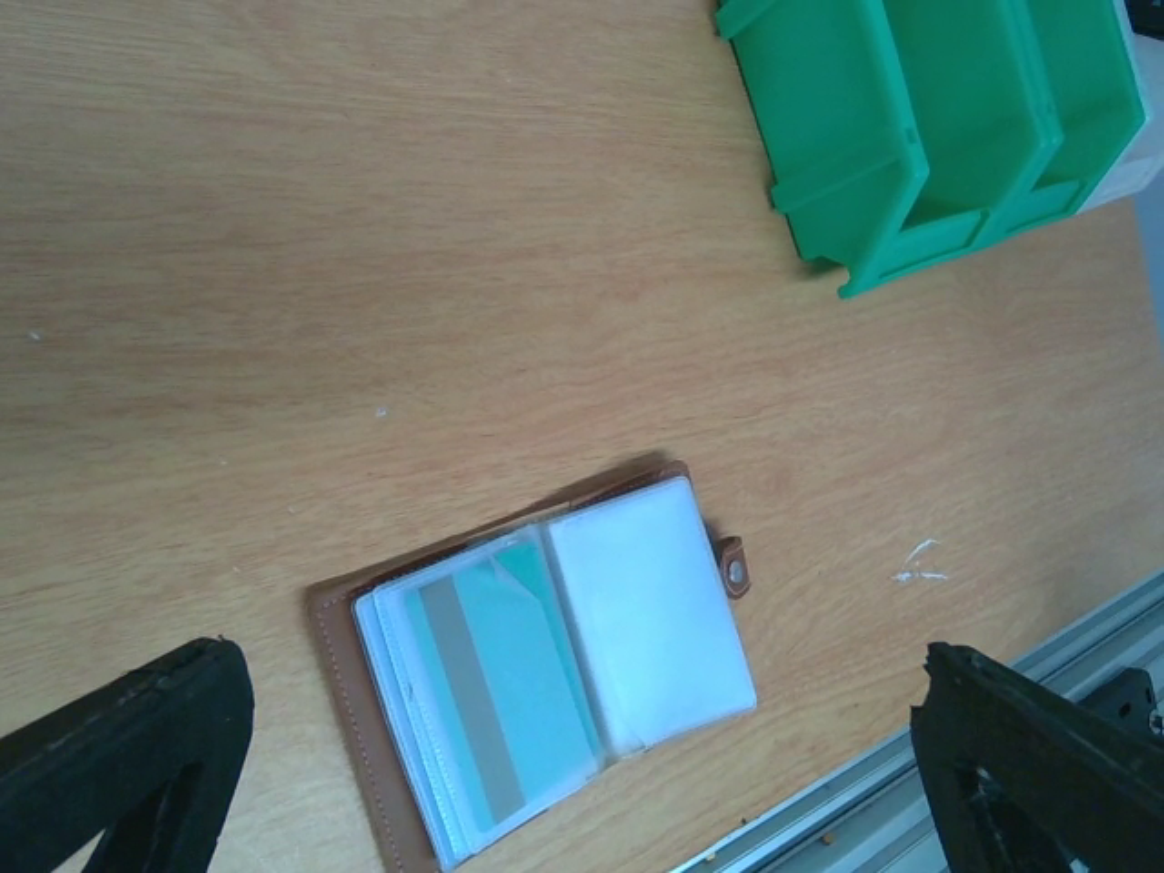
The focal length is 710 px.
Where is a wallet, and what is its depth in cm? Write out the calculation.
Location: (522, 653)
Opposite edges: (346, 741), (748, 585)
Apparent size = √((748 − 346)² + (741 − 585)²) = 431 px
Physical size ≈ 16.1 cm
Distance from the camera = focal length × physical size ÷ apparent size = 710 × 16.1 ÷ 431 = 26.5 cm
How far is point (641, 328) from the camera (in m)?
0.307
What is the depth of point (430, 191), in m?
0.264
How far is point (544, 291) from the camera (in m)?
0.284
